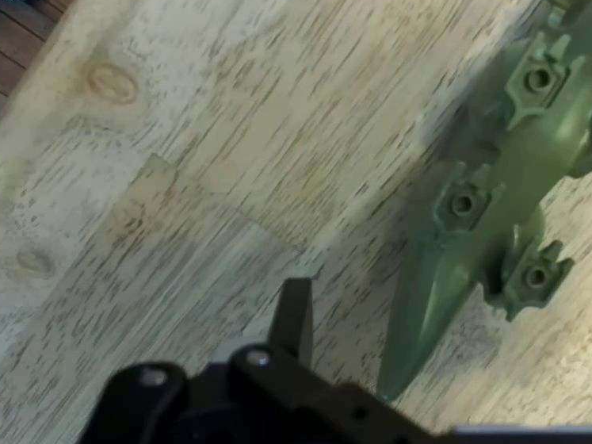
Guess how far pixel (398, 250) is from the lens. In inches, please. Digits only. 8.8
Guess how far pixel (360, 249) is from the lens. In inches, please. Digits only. 8.8
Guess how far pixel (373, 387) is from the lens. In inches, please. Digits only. 9.7
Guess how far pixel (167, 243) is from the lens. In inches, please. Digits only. 8.5
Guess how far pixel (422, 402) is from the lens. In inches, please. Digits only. 9.9
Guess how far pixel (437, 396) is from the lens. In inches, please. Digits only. 9.9
